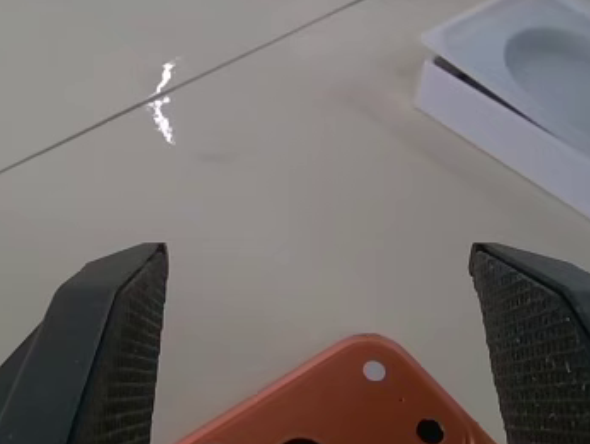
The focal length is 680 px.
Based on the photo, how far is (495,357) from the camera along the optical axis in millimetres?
101

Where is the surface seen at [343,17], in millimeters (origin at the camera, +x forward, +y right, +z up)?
(325, 23, 99)

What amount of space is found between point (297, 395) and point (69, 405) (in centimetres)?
11.6

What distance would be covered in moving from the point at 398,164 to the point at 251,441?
13.1cm

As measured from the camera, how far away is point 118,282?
0.079 m

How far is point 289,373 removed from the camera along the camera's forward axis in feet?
0.641

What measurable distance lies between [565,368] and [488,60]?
0.211m

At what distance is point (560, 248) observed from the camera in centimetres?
23.6

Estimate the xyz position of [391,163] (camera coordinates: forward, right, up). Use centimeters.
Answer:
(25.8, 3.6, 2.2)

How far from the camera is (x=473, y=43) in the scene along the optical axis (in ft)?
0.898

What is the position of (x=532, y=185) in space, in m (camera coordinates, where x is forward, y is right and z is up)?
(0.257, 0.089, 0.014)

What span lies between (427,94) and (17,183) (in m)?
0.162

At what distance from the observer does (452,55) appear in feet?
0.876

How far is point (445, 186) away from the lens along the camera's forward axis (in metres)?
0.251

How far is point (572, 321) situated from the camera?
75mm

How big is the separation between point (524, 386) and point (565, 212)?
17.6 cm

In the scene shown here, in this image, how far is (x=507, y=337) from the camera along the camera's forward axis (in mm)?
95

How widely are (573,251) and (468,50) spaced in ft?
0.295
